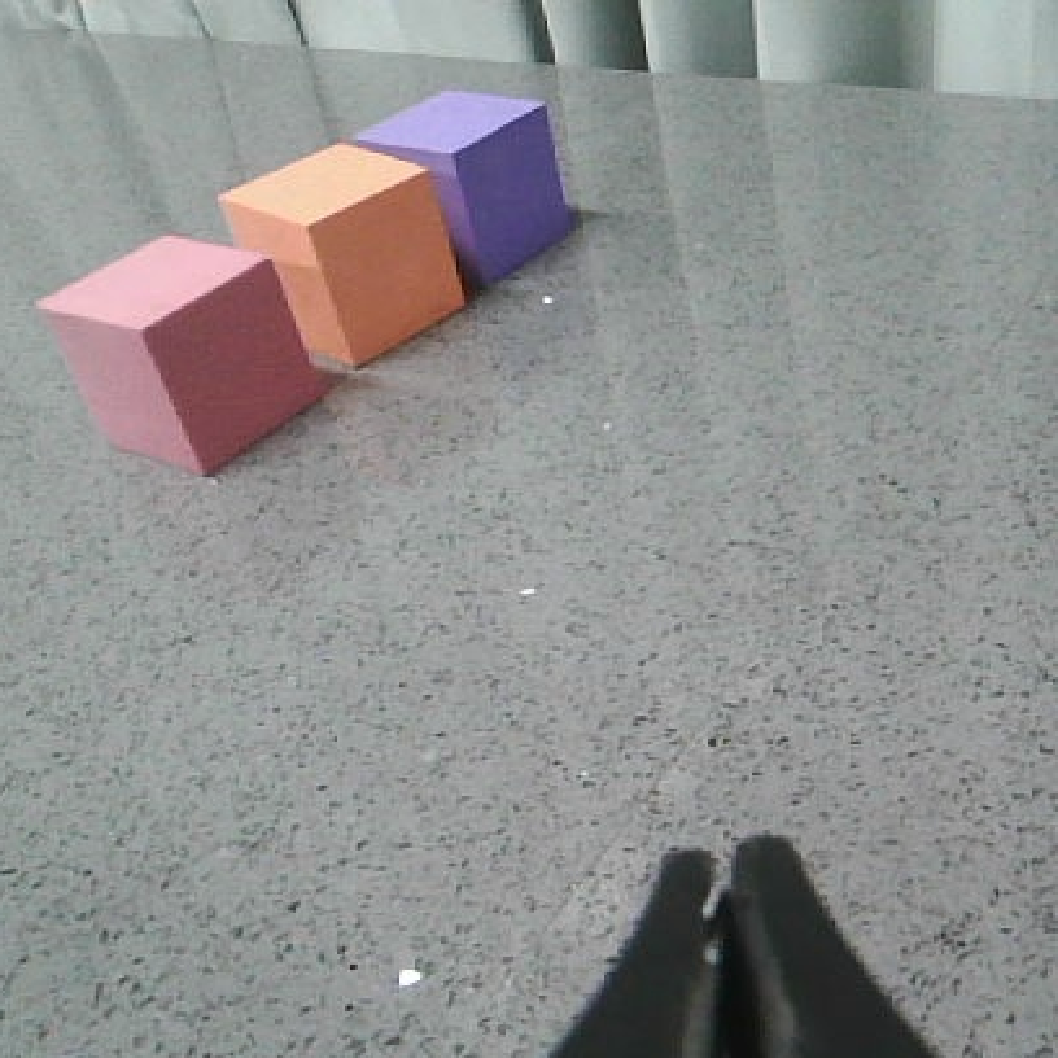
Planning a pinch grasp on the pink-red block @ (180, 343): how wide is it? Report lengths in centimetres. Close to 8.2 centimeters.
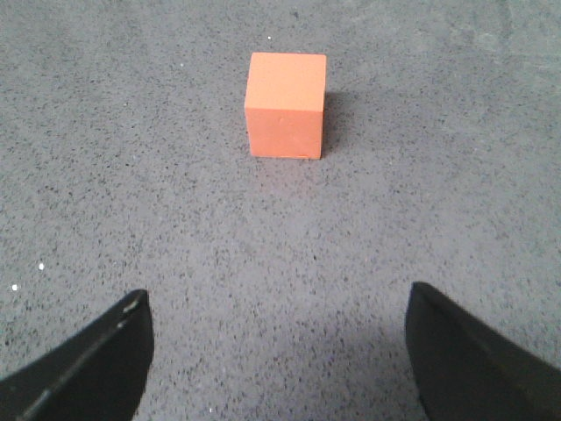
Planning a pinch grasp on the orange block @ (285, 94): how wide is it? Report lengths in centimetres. Close to 5.7 centimeters.
